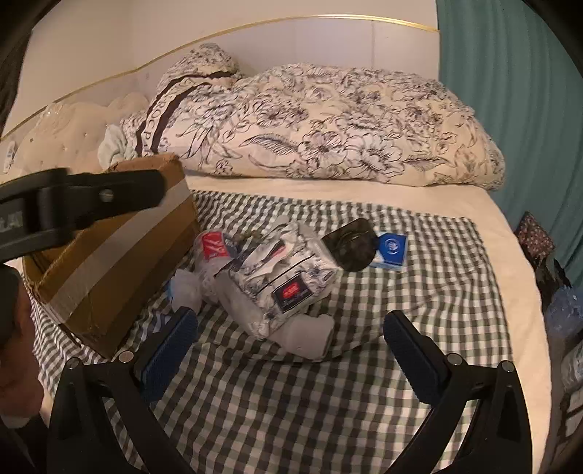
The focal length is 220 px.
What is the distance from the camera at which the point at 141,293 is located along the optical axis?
0.824 feet

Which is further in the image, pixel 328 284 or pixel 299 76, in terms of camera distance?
pixel 299 76

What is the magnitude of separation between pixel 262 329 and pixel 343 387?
98mm

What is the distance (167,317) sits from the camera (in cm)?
24.8

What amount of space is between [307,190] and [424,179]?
274mm

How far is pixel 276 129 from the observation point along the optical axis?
1.496 ft

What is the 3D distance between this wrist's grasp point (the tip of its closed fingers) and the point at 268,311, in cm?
7.9

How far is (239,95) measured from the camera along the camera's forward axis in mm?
492

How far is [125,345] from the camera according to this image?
8.81 inches

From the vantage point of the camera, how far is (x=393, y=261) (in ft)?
0.905

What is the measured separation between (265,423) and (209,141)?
1.823 feet

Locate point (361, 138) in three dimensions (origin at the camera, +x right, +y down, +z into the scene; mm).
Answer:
(151, -227, 428)

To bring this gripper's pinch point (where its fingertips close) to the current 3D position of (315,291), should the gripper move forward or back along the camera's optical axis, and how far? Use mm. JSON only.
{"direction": "forward", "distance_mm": 98}

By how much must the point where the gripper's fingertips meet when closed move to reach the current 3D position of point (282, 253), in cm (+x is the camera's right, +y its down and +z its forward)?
(-1.0, -2.7, 9.8)

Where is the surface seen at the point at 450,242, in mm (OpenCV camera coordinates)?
(258, -4, 298)

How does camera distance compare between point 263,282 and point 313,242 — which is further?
point 313,242

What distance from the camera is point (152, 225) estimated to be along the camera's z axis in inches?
10.15

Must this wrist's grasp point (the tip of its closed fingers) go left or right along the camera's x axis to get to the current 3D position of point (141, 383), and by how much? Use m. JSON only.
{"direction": "left", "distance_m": 0.053}

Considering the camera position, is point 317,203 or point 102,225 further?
point 317,203

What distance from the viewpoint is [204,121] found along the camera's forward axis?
47.9 centimetres

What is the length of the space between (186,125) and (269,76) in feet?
0.967

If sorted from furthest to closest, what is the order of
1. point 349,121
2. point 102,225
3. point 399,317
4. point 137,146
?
point 137,146 > point 349,121 > point 102,225 > point 399,317

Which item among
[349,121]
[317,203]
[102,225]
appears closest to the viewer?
[102,225]

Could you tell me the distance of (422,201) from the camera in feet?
1.340

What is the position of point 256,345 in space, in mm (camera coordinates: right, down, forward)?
(-38, 110, 226)

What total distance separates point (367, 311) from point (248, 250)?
15.7 cm

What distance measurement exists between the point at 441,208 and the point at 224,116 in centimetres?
54.2
